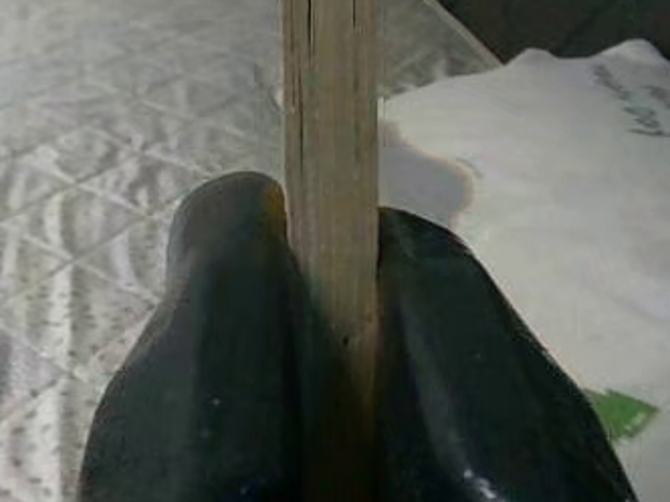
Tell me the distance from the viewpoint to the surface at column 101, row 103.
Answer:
I'd say 93.4 cm.
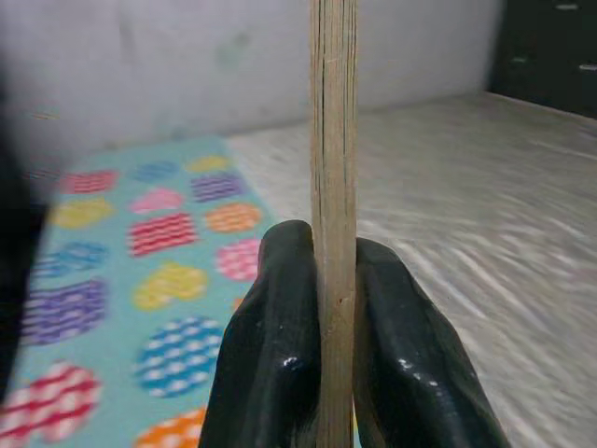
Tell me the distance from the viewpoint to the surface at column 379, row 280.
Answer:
I'd say 7.1 cm.
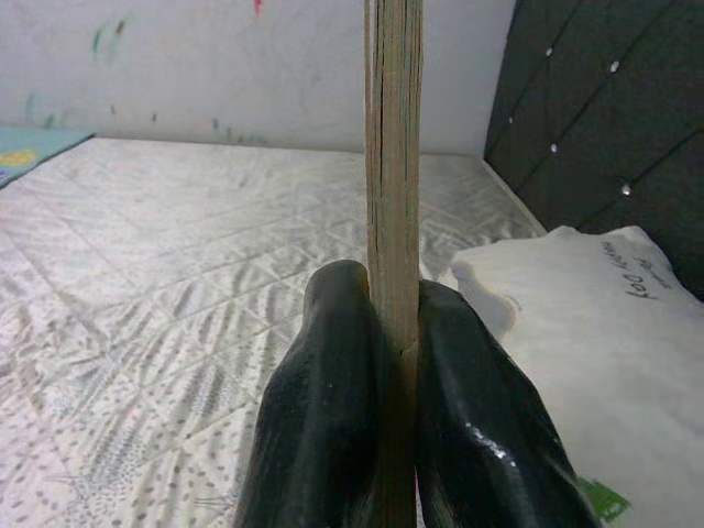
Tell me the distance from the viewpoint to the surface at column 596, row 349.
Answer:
I'd say 42.7 cm.
